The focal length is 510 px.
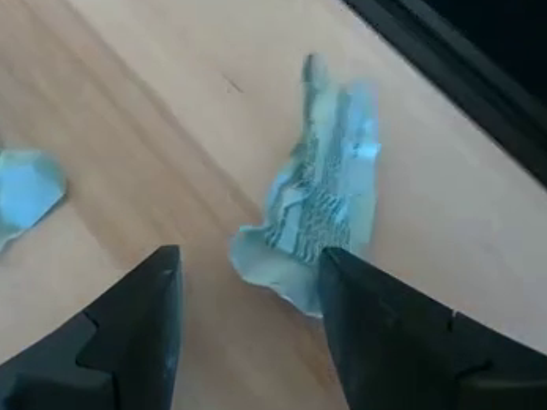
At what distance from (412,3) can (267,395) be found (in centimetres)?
11.6

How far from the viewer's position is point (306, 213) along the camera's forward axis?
0.114 metres

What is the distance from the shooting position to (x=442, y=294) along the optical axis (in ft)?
0.397

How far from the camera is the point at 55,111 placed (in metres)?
0.118

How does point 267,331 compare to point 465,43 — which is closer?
point 267,331

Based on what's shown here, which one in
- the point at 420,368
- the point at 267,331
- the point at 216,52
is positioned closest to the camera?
the point at 420,368

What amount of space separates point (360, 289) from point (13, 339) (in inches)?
2.70

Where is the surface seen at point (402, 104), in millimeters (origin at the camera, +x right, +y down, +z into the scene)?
(34, -27, 139)

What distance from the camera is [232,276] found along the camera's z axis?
0.369 ft

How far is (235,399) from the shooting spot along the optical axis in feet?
0.340

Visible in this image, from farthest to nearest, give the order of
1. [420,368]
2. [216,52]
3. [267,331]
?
[216,52]
[267,331]
[420,368]

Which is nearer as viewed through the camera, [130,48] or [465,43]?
[130,48]

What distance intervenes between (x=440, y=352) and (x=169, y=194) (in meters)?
0.069

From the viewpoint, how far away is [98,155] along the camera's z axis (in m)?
0.116

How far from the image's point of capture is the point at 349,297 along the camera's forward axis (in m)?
0.091

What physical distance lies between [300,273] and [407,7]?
90 millimetres

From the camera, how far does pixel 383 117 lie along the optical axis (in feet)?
0.447

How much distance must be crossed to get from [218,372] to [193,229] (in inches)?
1.22

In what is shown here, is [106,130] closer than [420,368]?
No

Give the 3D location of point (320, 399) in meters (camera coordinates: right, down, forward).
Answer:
(0.009, 0.039, 0.107)

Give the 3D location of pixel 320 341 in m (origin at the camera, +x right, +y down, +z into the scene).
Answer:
(0.009, 0.029, 0.111)

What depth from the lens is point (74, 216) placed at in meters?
0.110
